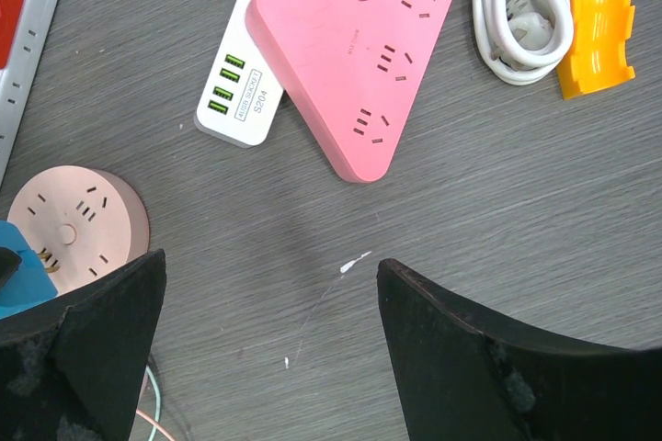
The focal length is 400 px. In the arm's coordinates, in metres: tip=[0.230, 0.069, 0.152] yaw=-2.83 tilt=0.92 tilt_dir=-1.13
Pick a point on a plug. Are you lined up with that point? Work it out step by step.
Plug: at (28, 289)
Where the gripper would land if lowered vertically: (308, 251)
Gap right in the image ≈ -0.164 m
Gap up in the image ≈ -0.022 m
Image right, in the arm's axes = (cos(yaw), sin(yaw)) = (cos(-2.83), sin(-2.83)) = (-0.952, -0.307)
Image up, in the arm's axes = (-sin(yaw), cos(yaw)) = (0.307, -0.952)
Move = gap right × image right + gap up × image up = -0.164 × (-0.952, -0.307) + (-0.022) × (0.307, -0.952) = (0.149, 0.071) m
New position = tip + move = (0.230, 0.069) + (0.149, 0.071) = (0.379, 0.140) m
Distance to move = √(0.149² + 0.071²) = 0.165 m
Lined up (within 0.02 m)? 0.165 ≥ 0.02, so no
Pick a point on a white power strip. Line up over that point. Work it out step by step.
White power strip: at (242, 92)
Where the gripper would land if lowered vertically: (308, 251)
Gap right in the image ≈ -0.039 m
Gap up in the image ≈ 0.105 m
Image right, in the arm's axes = (cos(yaw), sin(yaw)) = (cos(-2.83), sin(-2.83)) = (-0.952, -0.307)
Image up, in the arm's axes = (-sin(yaw), cos(yaw)) = (0.307, -0.952)
Move = gap right × image right + gap up × image up = -0.039 × (-0.952, -0.307) + 0.105 × (0.307, -0.952) = (0.069, -0.088) m
New position = tip + move = (0.230, 0.069) + (0.069, -0.088) = (0.299, -0.019) m
Distance to move = √(0.069² + (-0.088)²) = 0.112 m
Already lined up (within 0.02 m)? 0.112 ≥ 0.02, so no
